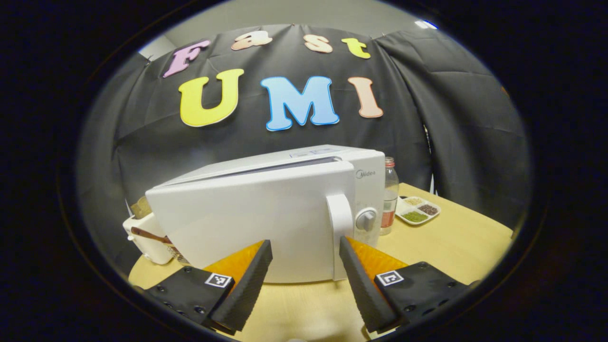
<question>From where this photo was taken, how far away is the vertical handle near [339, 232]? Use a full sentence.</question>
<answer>The vertical handle near [339, 232] has a depth from the camera of 14.0 centimeters.</answer>
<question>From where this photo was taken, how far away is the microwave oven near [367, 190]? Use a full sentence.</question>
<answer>The microwave oven near [367, 190] has a depth from the camera of 21.5 centimeters.</answer>
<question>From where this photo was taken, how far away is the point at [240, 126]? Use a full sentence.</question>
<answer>The point at [240, 126] has a depth from the camera of 60.9 centimeters.</answer>
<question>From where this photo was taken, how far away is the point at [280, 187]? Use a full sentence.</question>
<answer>The point at [280, 187] has a depth from the camera of 15.0 centimeters.</answer>
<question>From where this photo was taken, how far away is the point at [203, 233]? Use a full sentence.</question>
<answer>The point at [203, 233] has a depth from the camera of 16.3 centimeters.</answer>
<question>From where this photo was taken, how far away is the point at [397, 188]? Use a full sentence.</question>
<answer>The point at [397, 188] has a depth from the camera of 31.4 centimeters.</answer>
